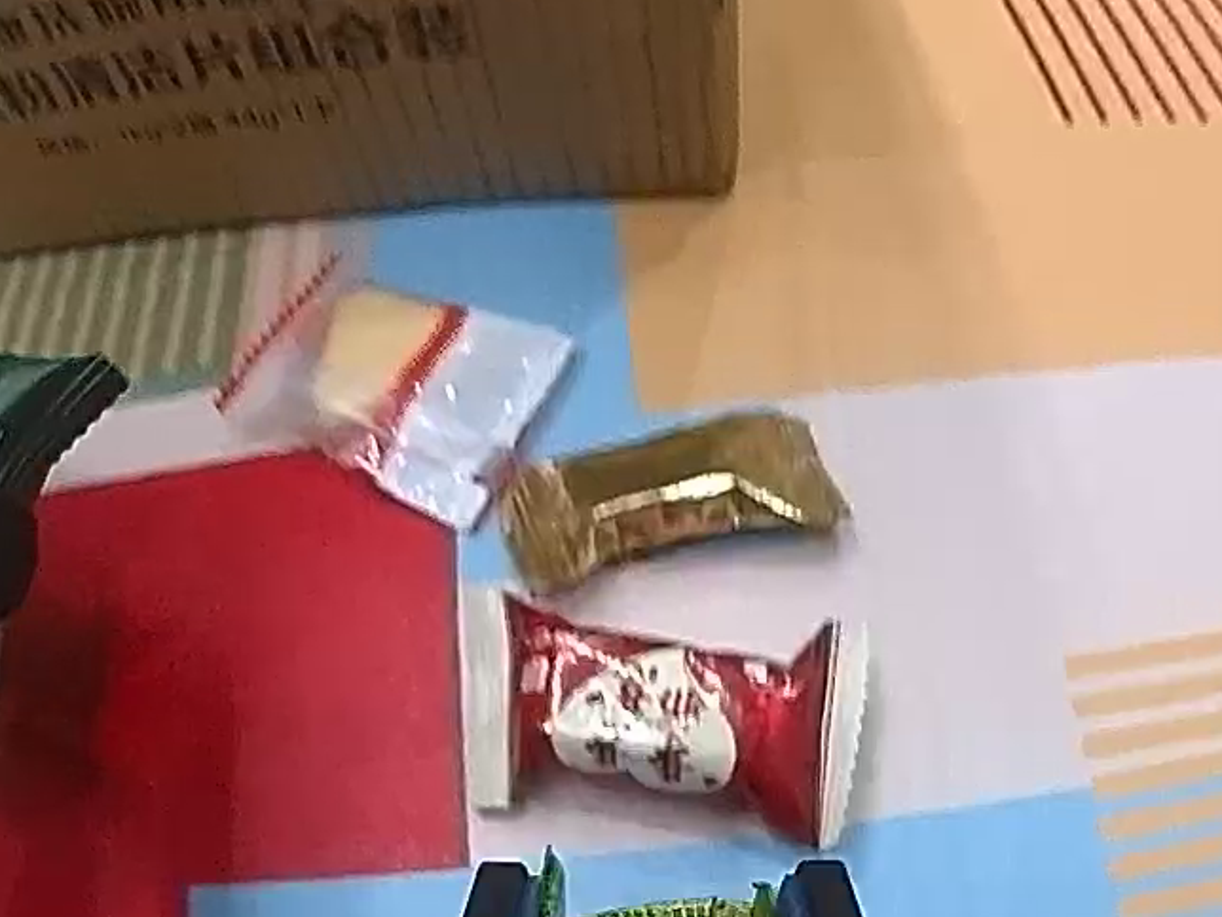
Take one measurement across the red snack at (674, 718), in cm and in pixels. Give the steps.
Physical size ≈ 6.5 cm
Edge pixels: (463, 697), (856, 736)
Size in the image = √((856 - 463)² + (736 - 697)²) = 395 px
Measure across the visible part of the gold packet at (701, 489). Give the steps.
Physical size ≈ 5.6 cm
Edge pixels: (506, 533), (821, 463)
Size in the image = √((821 - 506)² + (533 - 463)²) = 323 px
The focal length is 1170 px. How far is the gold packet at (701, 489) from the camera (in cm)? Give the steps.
Distance = focal length · physical size / size in the image = 1170 · 5.6 / 323 = 20.3 cm
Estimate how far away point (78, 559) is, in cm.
21.4
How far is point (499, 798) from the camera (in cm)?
18.5
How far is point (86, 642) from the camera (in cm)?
20.6
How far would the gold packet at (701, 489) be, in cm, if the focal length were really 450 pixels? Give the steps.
Distance = focal length · physical size / size in the image = 450 · 5.6 / 323 = 7.8 cm
